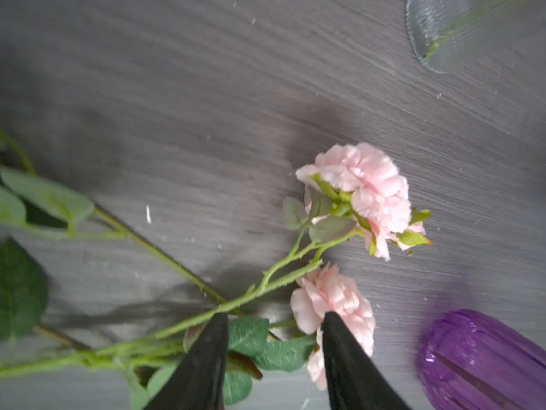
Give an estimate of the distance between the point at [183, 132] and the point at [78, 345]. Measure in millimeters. The distance of the point at [183, 132] from the point at [78, 345] is about 146 mm.
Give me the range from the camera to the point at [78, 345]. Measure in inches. The depth of the point at [78, 345] is 6.0 in.
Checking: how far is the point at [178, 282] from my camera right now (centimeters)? The camera sees the point at [178, 282] at a depth of 16.5 cm.
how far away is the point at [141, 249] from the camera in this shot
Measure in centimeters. The z-distance from the camera to the point at [141, 249] is 15.5 cm.
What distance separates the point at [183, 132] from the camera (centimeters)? Relative to the camera, the point at [183, 132] sits at a depth of 15.3 cm.
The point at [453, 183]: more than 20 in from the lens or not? No.
